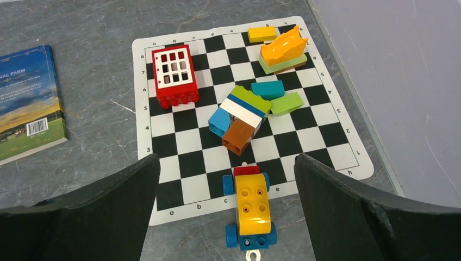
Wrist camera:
Q1. Can you tell how far the blue book at pixel 32,122 is from the camera?
A1. It's roughly 14.5 inches from the lens.

Q2. Does the red block at pixel 176,89 measure wider than 2 inches across?
A2. yes

Q3. How far apart, point to point, are the blue book at pixel 32,122 and the chessboard at pixel 314,131?
A3. Close to 17.5 inches.

